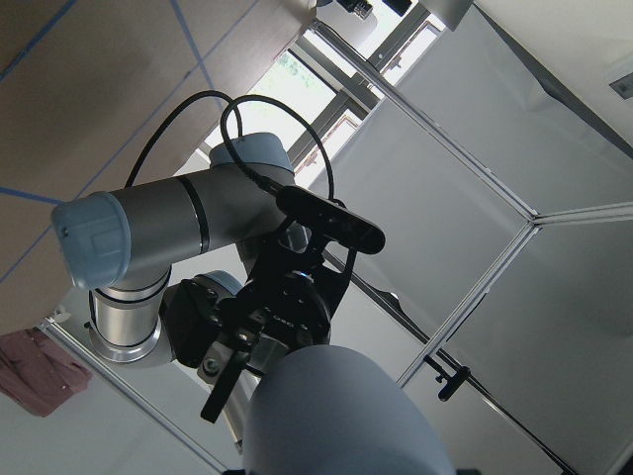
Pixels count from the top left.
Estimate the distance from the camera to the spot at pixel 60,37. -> about 22.7 in
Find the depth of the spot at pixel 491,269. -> about 54.4 in
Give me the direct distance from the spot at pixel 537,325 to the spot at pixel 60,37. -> about 113.6 in
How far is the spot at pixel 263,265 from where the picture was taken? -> about 13.8 in
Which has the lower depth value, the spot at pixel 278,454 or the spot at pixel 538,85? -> the spot at pixel 278,454
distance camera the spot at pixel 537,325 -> about 110.1 in
